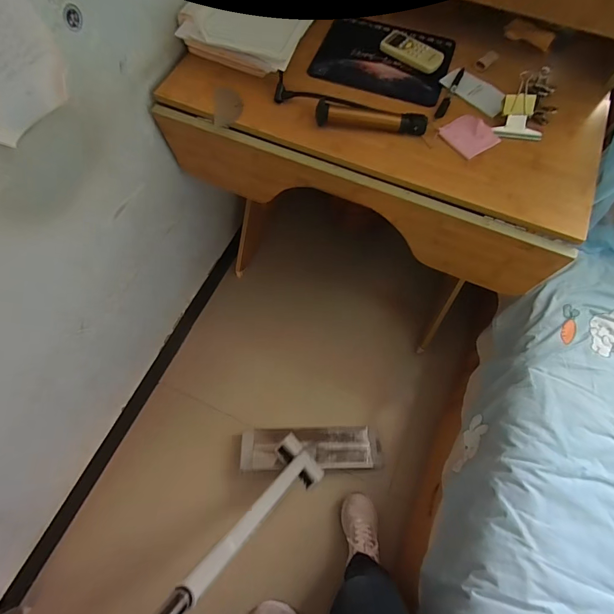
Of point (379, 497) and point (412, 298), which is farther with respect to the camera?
point (412, 298)

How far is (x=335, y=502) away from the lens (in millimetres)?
1097

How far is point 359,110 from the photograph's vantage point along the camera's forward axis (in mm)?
661

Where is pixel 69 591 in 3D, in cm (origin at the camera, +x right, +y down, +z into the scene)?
(-64.6, 77.5, 102.5)

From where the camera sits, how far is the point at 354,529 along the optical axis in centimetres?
101.5

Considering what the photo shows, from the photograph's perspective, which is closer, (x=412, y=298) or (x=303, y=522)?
(x=303, y=522)

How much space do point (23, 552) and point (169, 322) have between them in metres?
0.664

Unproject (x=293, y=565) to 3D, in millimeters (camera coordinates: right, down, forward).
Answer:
(-37, 717, 1046)

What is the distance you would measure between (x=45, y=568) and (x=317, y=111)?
1.333 m

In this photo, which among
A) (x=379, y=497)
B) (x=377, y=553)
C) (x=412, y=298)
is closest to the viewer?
(x=377, y=553)

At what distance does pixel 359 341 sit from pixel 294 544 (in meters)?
0.693

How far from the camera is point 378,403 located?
1372mm

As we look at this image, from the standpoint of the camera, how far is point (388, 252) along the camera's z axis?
1.390m

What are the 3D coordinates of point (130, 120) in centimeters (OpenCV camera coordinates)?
(-33.2, -35.2, 71.1)

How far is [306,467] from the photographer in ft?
3.168

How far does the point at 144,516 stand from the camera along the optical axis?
1133mm

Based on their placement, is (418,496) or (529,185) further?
(418,496)

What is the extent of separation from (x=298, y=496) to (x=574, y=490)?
2.251 feet

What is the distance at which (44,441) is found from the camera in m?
0.874

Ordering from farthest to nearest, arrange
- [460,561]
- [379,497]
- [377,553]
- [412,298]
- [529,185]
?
[412,298]
[379,497]
[377,553]
[460,561]
[529,185]

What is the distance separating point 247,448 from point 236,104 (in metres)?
0.906

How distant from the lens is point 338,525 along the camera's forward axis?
42.51 inches

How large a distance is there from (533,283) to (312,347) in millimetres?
862
